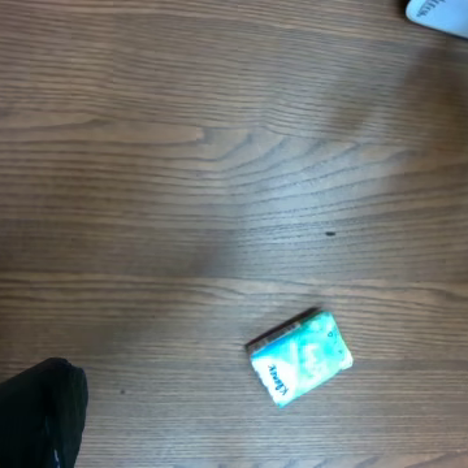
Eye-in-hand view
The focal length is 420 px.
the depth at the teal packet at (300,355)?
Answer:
34.1 centimeters
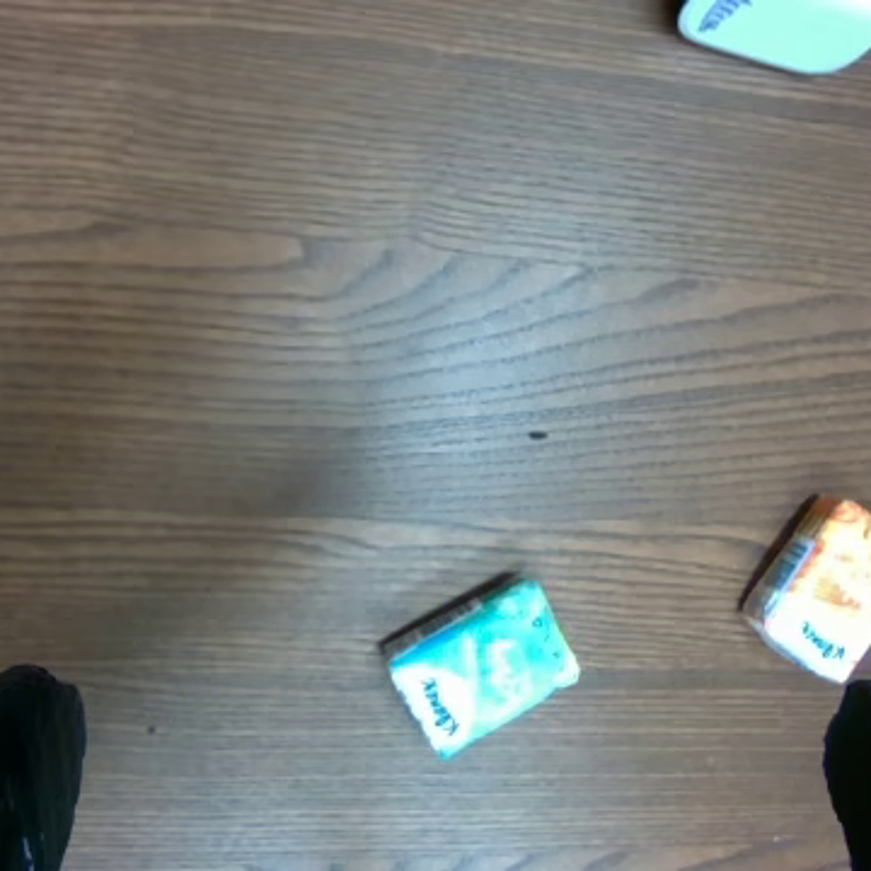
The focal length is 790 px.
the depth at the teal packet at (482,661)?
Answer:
34.1 centimeters
